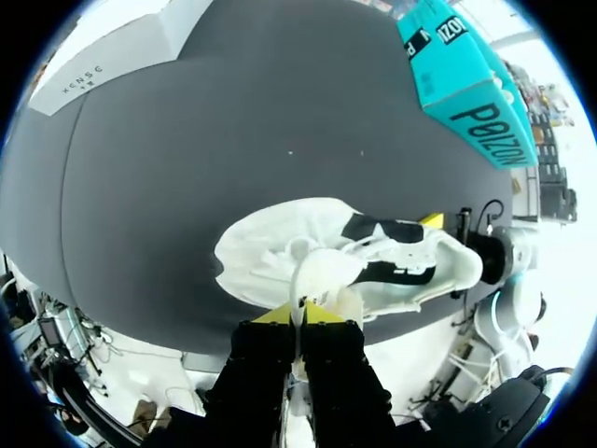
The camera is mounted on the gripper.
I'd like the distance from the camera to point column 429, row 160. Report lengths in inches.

approximately 10.0 inches

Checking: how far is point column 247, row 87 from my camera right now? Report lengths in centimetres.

approximately 18.4 centimetres

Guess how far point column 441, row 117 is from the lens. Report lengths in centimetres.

approximately 23.5 centimetres

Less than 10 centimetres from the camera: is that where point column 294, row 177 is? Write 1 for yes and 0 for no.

0

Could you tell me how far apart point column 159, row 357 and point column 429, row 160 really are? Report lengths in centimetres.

approximately 164.3 centimetres

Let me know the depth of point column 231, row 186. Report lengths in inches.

approximately 7.7 inches

